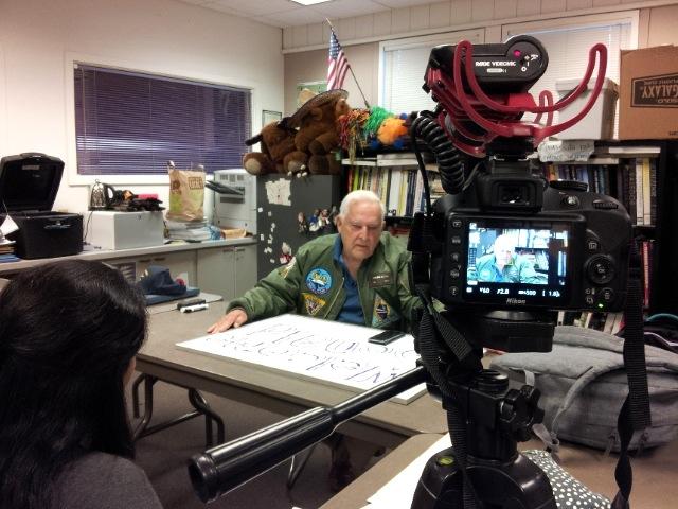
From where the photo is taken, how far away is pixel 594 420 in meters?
1.23

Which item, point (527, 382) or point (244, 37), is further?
point (244, 37)

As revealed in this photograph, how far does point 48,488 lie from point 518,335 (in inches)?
25.9

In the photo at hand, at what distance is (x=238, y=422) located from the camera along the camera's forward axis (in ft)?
10.1

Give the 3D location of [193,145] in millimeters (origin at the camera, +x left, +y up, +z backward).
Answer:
(1246, 929, -5016)

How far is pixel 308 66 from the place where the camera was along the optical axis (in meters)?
5.43

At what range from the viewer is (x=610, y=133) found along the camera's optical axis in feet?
10.0

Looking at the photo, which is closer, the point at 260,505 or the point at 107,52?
the point at 260,505

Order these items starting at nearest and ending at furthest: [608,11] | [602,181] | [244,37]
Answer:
[602,181] < [608,11] < [244,37]

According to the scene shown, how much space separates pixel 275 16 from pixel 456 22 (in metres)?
1.58

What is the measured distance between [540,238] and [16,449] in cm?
75

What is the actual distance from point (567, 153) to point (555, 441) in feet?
7.40

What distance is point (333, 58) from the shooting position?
14.8 ft

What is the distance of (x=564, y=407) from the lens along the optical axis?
4.06 ft

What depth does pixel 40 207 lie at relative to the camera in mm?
3707

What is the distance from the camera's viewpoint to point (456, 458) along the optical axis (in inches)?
25.7

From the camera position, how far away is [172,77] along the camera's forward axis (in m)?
4.73

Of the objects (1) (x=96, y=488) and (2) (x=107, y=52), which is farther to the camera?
(2) (x=107, y=52)

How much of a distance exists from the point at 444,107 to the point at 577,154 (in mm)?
2679

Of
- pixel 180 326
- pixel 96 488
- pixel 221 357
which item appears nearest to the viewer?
pixel 96 488

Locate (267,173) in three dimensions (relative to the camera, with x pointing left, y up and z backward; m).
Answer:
(0.55, 0.62, -4.50)

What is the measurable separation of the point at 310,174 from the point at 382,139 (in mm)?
674

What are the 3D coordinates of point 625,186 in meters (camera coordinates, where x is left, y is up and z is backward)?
(-1.52, 0.36, -3.10)
